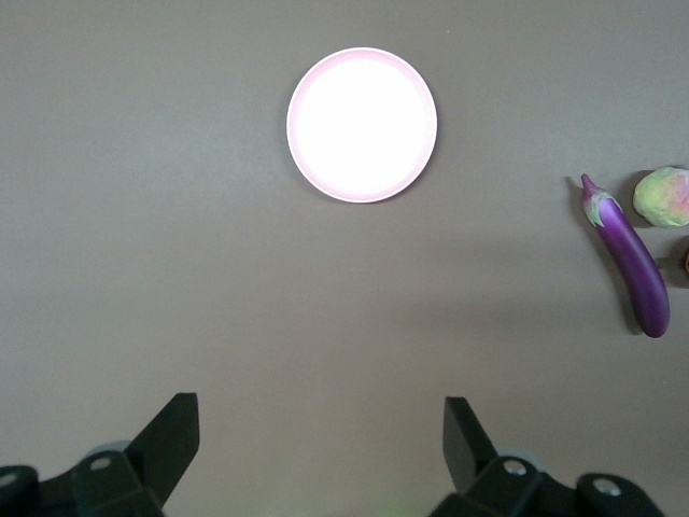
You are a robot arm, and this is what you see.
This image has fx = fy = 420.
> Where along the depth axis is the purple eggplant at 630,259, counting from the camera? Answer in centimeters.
around 54.7 centimeters
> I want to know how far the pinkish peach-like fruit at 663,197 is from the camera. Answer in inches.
around 20.4 inches
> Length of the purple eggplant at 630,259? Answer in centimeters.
around 22.8 centimeters
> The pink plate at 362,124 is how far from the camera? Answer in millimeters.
around 566 millimeters
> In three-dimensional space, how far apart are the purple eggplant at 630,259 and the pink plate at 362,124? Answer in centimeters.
around 39.9 centimeters
